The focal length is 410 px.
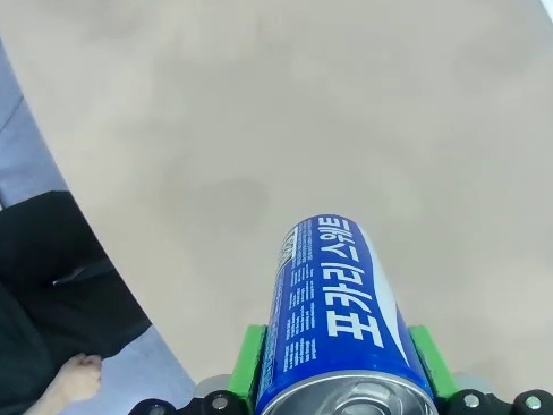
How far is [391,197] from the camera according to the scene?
41.9 cm

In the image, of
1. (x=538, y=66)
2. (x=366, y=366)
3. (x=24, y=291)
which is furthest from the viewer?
(x=24, y=291)

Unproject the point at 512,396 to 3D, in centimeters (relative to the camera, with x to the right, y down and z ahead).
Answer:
(31.1, 24.9, 44.0)

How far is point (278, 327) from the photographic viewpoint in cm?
12.3

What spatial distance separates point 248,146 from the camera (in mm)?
440

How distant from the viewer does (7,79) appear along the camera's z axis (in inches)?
60.30

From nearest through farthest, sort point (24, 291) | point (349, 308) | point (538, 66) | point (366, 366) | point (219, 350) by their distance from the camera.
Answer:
point (366, 366)
point (349, 308)
point (538, 66)
point (219, 350)
point (24, 291)

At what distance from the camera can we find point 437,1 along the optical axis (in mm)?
361

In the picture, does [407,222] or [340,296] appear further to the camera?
[407,222]

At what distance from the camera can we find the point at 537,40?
13.54 inches

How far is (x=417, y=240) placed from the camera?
42.4 centimetres

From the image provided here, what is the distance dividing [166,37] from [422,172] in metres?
0.319

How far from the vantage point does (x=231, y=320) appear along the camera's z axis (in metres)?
0.495

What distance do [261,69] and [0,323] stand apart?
61.0 cm

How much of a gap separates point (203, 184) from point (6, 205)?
171.1 cm

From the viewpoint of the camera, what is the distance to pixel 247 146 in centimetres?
44.0

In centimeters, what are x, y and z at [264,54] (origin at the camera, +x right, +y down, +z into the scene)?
(-1.4, -16.0, 41.3)

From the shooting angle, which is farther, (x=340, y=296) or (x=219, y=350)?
(x=219, y=350)

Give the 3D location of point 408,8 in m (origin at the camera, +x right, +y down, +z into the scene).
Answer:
(0.130, -0.204, 0.369)

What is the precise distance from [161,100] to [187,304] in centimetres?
25.1

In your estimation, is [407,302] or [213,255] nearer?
[407,302]

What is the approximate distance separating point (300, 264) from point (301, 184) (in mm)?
288

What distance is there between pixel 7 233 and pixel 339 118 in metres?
0.691
